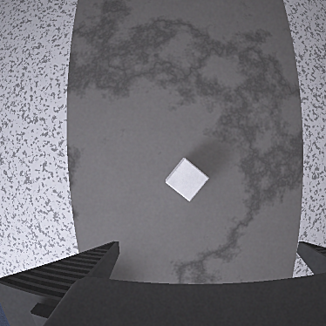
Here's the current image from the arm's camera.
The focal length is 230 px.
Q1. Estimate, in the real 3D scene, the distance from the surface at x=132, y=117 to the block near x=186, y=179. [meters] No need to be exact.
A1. My estimate is 0.10 m.

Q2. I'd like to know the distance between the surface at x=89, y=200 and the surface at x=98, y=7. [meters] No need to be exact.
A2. Best guess: 0.26 m.

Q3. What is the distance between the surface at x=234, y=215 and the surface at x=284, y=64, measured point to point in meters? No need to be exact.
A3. Just about 0.21 m.

